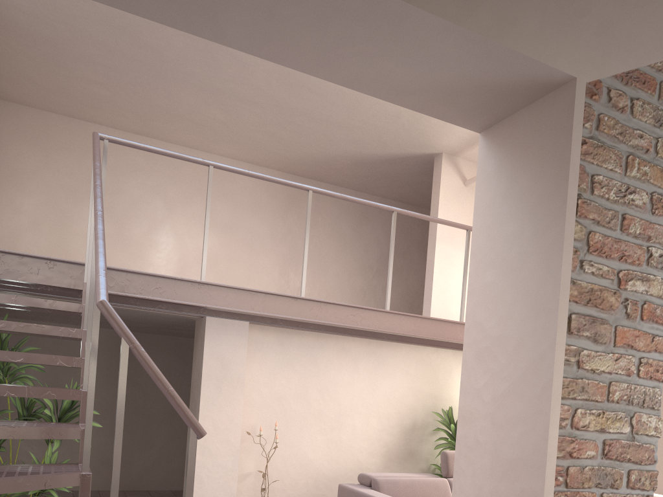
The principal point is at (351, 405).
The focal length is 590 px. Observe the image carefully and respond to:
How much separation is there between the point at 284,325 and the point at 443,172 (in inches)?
106

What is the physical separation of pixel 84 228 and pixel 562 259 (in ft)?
21.1

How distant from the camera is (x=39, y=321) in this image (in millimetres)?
6970

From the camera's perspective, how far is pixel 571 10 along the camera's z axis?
1.48 meters

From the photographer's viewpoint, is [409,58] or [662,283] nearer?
[409,58]

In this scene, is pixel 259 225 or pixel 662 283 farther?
pixel 259 225

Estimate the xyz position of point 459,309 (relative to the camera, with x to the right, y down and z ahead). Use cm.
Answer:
(127, -113, 688)

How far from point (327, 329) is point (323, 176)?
2.79 metres

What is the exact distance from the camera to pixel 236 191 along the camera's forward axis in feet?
24.2

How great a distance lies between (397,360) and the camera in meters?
6.42

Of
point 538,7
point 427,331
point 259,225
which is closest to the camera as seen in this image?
point 538,7

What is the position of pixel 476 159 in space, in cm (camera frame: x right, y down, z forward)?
(145, -285, 680)

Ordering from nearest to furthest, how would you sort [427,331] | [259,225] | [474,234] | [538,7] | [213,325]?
[538,7] < [474,234] < [213,325] < [427,331] < [259,225]

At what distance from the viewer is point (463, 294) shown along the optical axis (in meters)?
5.91

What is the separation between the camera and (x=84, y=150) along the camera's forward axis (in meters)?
6.58

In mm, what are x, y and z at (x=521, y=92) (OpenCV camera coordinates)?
(460, -846, 1588)

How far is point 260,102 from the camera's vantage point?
19.2 ft

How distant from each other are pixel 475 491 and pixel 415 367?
4.84 m

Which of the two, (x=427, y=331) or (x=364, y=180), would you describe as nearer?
(x=427, y=331)

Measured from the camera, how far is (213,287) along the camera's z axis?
4781mm

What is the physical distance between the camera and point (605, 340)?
159cm

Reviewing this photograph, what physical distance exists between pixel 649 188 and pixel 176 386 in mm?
6836

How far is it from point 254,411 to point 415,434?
1889 mm
